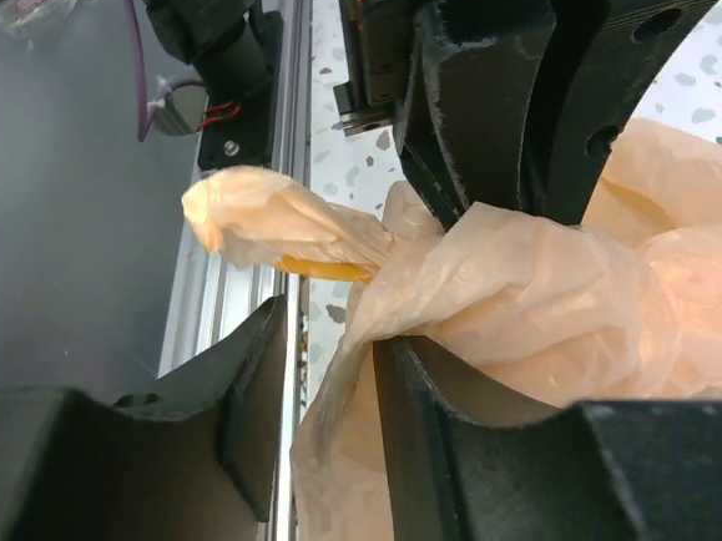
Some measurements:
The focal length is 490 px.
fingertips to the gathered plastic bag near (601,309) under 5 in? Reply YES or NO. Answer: YES
